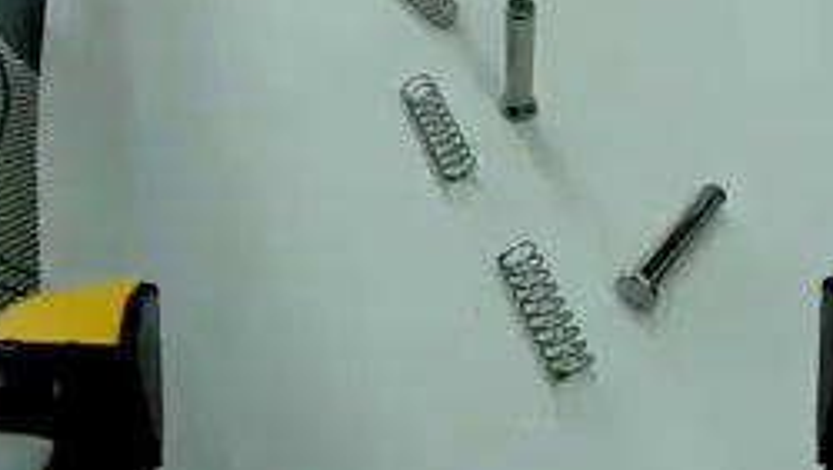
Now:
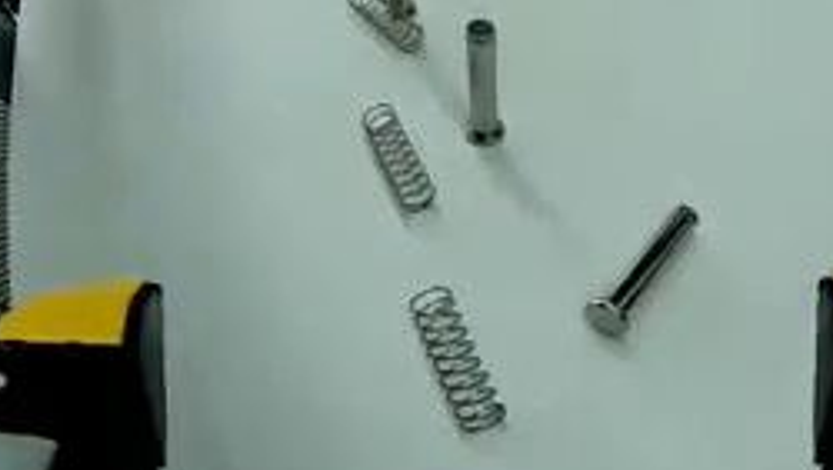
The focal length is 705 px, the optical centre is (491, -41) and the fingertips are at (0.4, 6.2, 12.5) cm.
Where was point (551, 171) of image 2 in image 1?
[581, 148]
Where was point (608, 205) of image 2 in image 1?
[636, 182]
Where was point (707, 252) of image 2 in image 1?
[736, 228]
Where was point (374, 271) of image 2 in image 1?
[411, 244]
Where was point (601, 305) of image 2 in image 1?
[632, 277]
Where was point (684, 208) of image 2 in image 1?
[713, 186]
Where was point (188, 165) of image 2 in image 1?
[221, 132]
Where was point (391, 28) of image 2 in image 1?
[424, 3]
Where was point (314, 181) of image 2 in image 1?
[348, 152]
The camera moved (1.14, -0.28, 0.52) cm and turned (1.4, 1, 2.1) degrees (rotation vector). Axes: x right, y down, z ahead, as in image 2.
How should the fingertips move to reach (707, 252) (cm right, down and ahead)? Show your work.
Same point in image 1: (736, 228)
Lens distortion: too large to triangulate
Estimated depth ≈ 24.1 cm
Right of the camera ≈ 8.1 cm
Down from the camera ≈ 11.1 cm
From the fingertips = (right, down, depth) - fingertips = (8.1, 11.1, 24.1) - (0.4, 6.2, 12.5) = (7.7, 4.9, 11.6) cm
If I closed now, would that point be between the fingertips? no
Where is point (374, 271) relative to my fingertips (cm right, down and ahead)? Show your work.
Same point in image 1: (411, 244)
Lens distortion: too large to triangulate
Estimated depth ≈ 23.9 cm
Right of the camera ≈ -4.3 cm
Down from the camera ≈ 11.5 cm
From the fingertips = (right, down, depth) - fingertips = (-4.3, 11.5, 23.9) - (0.4, 6.2, 12.5) = (-4.7, 5.3, 11.4) cm
If I closed now, would that point be between the fingertips? no
